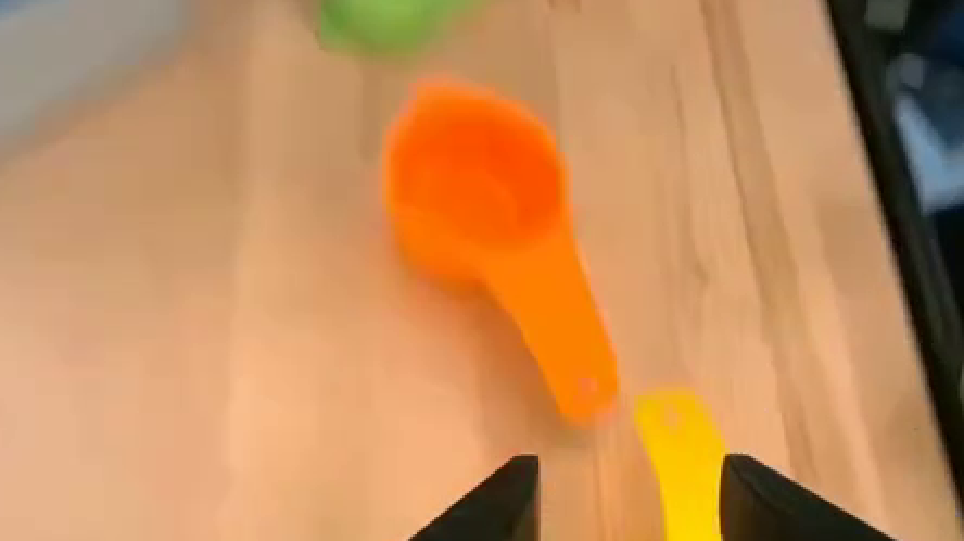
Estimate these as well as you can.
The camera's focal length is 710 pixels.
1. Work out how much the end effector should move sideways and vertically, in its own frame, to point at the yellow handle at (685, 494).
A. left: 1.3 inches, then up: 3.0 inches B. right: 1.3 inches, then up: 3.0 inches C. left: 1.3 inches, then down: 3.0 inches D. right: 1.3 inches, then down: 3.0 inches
D
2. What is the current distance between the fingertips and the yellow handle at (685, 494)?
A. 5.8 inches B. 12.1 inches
A
